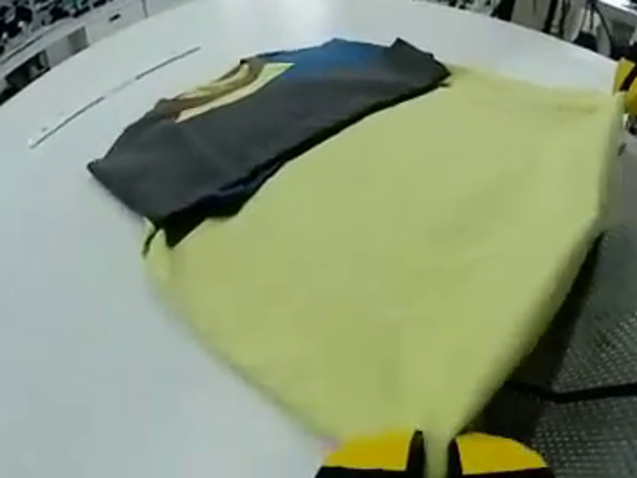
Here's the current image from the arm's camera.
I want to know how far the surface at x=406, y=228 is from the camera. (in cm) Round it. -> Depth: 19 centimetres.
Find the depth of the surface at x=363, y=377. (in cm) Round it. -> Close to 14 centimetres.
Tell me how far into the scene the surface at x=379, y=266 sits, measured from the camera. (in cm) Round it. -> Close to 18 centimetres.
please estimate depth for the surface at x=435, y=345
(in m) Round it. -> 0.14 metres from the camera.
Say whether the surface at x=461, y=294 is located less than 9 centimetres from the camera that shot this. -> no
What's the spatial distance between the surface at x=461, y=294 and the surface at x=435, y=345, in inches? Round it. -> Roughly 1 inch in a straight line.
